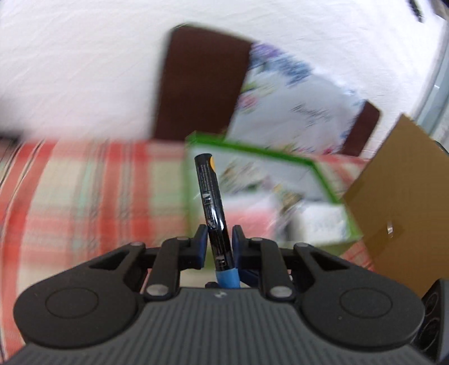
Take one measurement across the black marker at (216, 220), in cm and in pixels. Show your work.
Actual size ≈ 1.4 cm
Opposite edges: (206, 223), (225, 219)
Size in the image = √((225 - 206)² + (223 - 219)²) = 19 px
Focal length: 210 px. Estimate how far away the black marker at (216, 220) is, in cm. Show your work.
Depth = focal length × actual size / size in the image = 210 × 1.4 / 19 = 15.5 cm
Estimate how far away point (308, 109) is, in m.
0.506
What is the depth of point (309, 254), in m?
0.084
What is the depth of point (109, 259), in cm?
7.9
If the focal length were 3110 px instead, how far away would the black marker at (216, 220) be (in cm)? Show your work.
Depth = focal length × actual size / size in the image = 3110 × 1.4 / 19 = 229.2 cm
